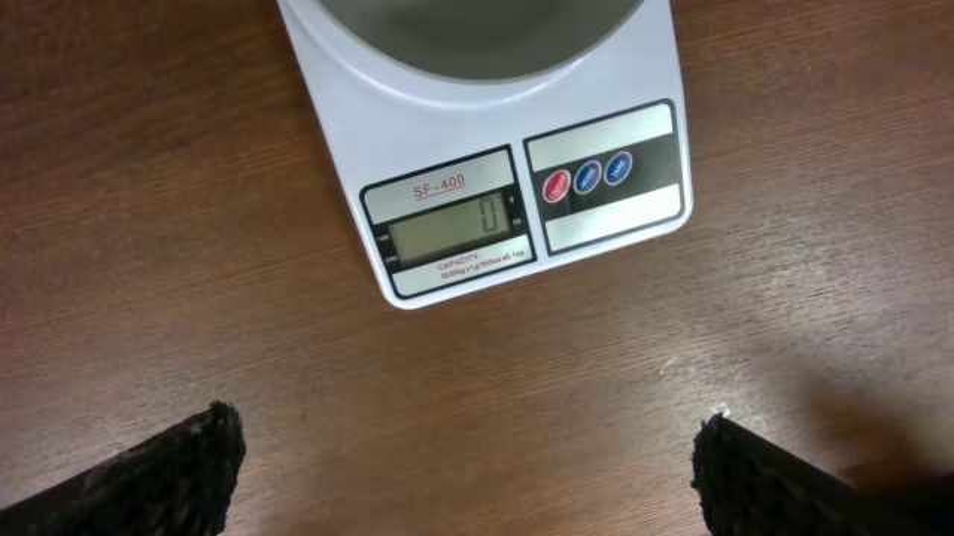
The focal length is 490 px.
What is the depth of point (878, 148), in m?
0.247
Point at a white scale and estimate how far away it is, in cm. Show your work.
Pixel: (512, 176)
Opposite edges: (334, 158), (677, 57)
Apparent size = sqrt((677 - 334)^2 + (158 - 57)^2) = 358 px
Real size ≈ 15.2 cm
Depth = focal length * real size / apparent size = 490 * 15.2 / 358 = 20.8 cm
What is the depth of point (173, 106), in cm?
21.3
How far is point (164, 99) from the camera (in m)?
0.212
